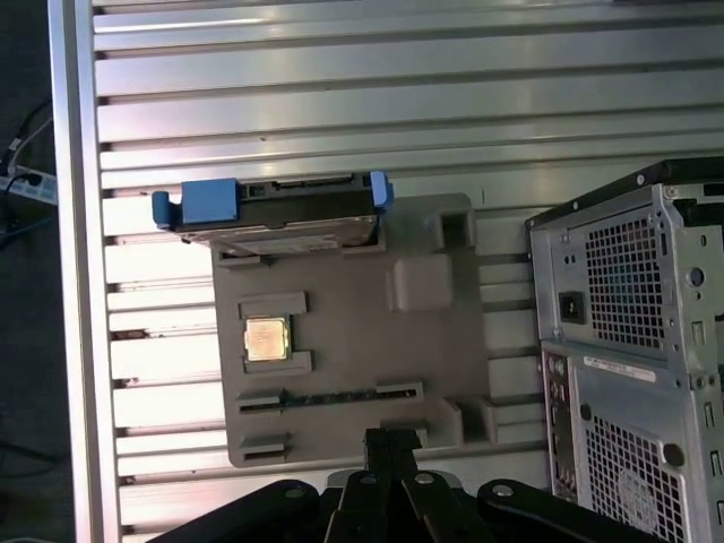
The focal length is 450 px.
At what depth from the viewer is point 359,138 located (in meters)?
0.384

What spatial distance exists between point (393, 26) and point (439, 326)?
26.2 centimetres

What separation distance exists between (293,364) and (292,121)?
0.672 ft

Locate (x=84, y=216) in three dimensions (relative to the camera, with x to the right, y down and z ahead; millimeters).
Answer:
(-234, -52, 377)

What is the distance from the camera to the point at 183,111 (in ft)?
1.252

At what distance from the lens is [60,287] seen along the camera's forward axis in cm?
119.2

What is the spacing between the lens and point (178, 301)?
37.4cm

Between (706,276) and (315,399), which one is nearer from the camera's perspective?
(706,276)

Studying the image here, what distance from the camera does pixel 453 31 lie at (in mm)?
389

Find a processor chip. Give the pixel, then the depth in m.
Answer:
[269,336], 0.353 m

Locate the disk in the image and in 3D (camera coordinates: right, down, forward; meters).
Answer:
[272, 209], at (-0.044, -0.034, 0.222)

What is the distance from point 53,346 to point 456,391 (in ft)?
3.991

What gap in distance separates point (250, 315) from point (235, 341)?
0.026 m

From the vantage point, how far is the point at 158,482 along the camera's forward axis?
371 millimetres

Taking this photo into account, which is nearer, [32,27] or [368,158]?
[368,158]

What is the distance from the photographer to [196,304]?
374mm

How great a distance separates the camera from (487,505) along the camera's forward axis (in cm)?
10.5

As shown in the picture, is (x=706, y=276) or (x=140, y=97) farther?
(x=140, y=97)

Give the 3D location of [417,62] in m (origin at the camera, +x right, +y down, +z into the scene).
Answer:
(0.050, -0.187, 0.387)
